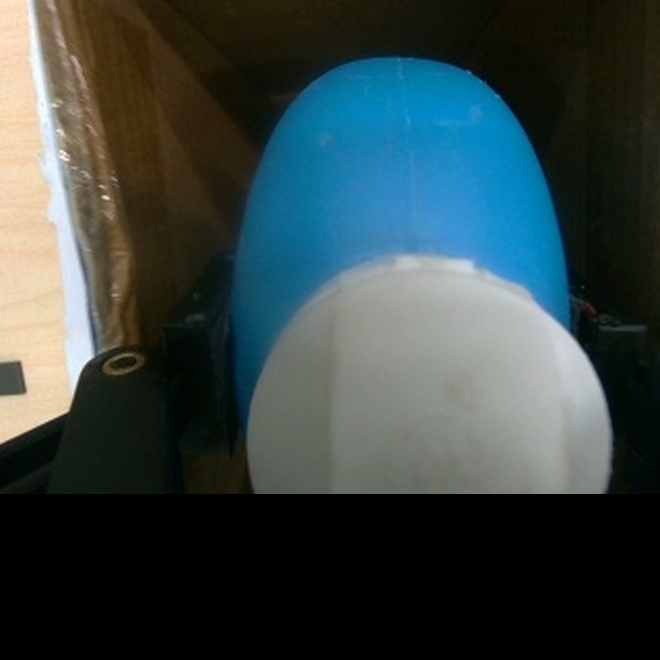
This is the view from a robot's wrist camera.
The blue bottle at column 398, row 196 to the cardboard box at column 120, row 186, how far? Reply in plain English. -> About 1.7 inches.
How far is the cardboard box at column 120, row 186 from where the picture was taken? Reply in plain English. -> Around 2.8 inches.
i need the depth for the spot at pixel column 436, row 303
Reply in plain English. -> 2.5 inches or so.
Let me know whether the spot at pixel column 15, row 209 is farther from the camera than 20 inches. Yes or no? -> no
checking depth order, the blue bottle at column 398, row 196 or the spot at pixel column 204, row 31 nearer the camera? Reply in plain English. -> The blue bottle at column 398, row 196 is nearer.
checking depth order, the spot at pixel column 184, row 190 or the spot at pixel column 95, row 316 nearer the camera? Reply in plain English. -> The spot at pixel column 95, row 316 sits closer.
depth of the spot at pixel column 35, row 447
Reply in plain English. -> 2.7 inches, roughly.
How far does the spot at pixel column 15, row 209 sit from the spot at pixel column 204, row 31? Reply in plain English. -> Best guess: 8.9 inches.
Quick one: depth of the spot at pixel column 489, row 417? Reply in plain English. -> 2.2 inches or so.
